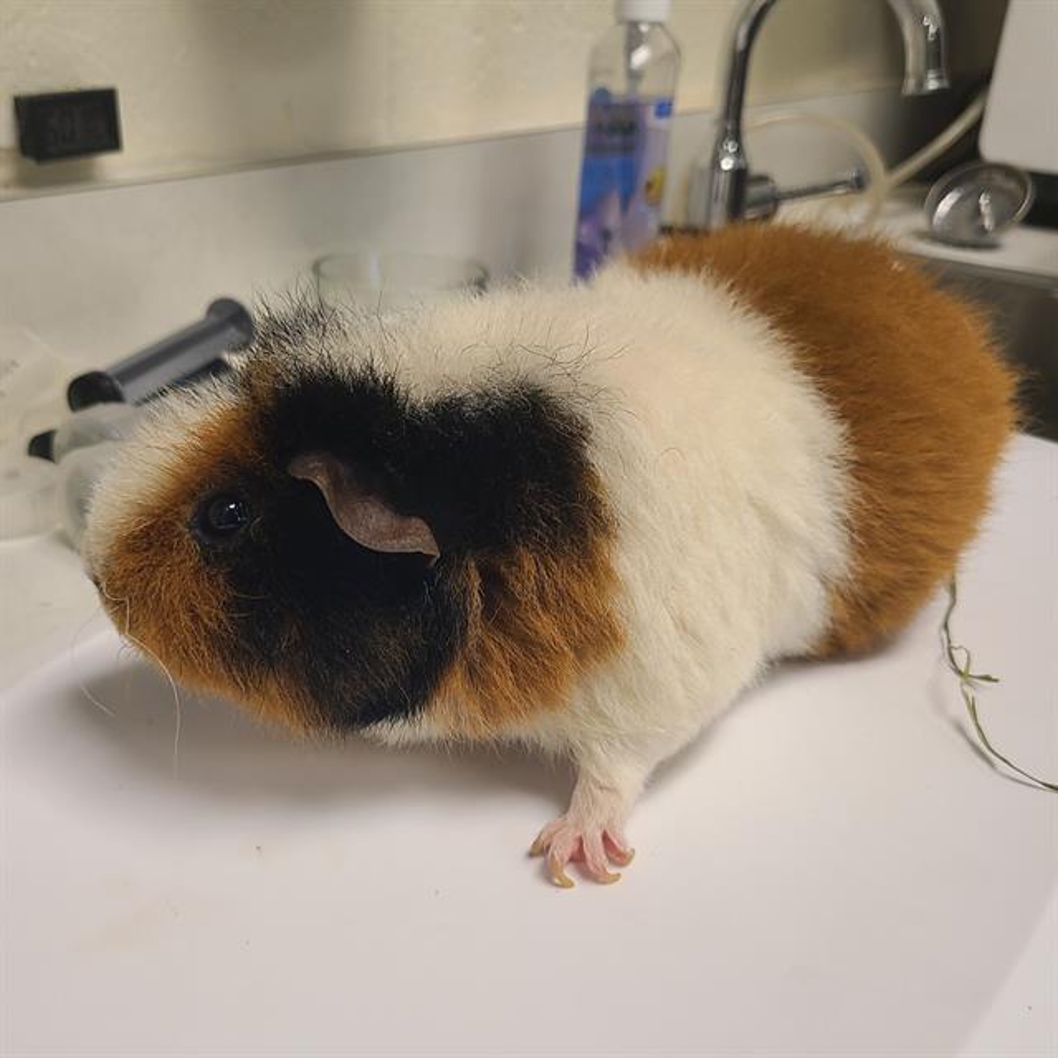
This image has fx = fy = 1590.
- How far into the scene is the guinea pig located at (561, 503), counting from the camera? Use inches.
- 14.5 inches
